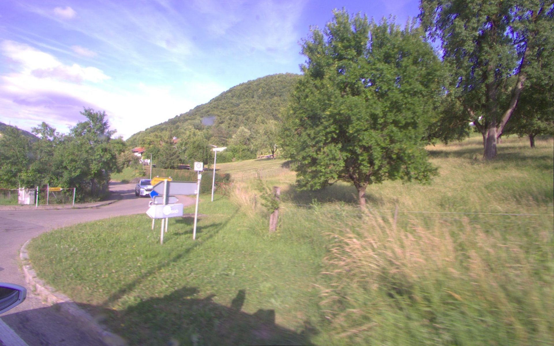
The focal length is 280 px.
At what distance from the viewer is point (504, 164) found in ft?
63.7

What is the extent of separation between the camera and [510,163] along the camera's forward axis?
1925 cm

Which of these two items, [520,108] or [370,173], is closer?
[370,173]

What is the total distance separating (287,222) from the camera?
379 inches

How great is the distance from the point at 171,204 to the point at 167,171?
112 ft

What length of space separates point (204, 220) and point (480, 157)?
2547 cm

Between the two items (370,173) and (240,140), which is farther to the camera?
(240,140)

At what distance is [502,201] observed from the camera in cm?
1197

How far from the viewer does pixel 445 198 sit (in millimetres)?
13171

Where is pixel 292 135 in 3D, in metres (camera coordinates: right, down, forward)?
(0.60, -1.65, 11.37)

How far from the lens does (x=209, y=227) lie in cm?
1042

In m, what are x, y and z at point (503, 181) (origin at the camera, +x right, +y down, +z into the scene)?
(11.61, 0.16, 14.56)

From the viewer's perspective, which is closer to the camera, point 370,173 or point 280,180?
point 370,173

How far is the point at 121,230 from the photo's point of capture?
8.03 metres

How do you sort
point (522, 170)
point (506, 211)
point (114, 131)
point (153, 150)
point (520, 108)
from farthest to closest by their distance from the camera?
1. point (153, 150)
2. point (520, 108)
3. point (114, 131)
4. point (522, 170)
5. point (506, 211)

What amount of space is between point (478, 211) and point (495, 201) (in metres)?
2.05

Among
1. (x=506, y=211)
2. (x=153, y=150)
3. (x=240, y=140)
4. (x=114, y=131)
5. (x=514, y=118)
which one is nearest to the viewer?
(x=506, y=211)

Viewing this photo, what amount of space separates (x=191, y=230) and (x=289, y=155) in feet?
14.0

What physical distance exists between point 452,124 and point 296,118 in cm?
2001

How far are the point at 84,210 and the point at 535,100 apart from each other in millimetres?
31748

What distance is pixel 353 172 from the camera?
11.7 meters

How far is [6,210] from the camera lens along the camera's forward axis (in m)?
13.5

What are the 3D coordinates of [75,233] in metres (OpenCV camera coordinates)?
(-4.99, 1.32, 6.99)
